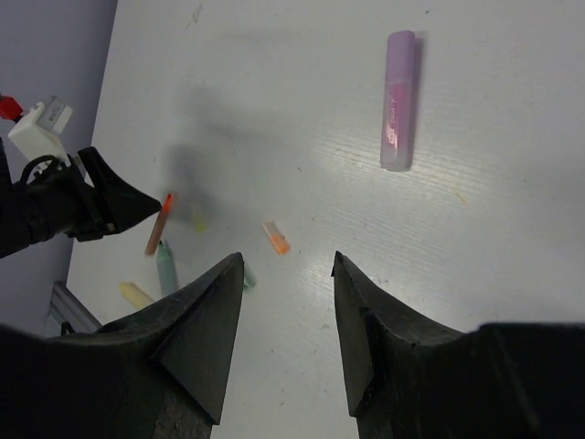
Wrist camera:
Prompt: Can you estimate how far the pink-purple pen at (x=399, y=101) is from the orange cap at (x=276, y=238)?
Response: Straight line: 18.6 cm.

Prompt: Which object lies further away from the lens, the pink-purple pen at (x=399, y=101) or the orange cap at (x=276, y=238)?
Response: The orange cap is the more distant one.

Prompt: Can you tell how far the spot at pixel (x=570, y=87) is from the camera?
Response: Around 24.8 cm.

Prompt: Compute the depth of the spot at pixel (x=488, y=25) in camera coordinates.
Response: About 28.1 cm from the camera.

Prompt: depth of the spot at pixel (x=88, y=76)
Response: Roughly 67.9 cm from the viewpoint.

Prompt: Which is at less depth: the spot at pixel (x=507, y=87) or the spot at pixel (x=129, y=69)?
Response: The nearer one is the spot at pixel (x=507, y=87).

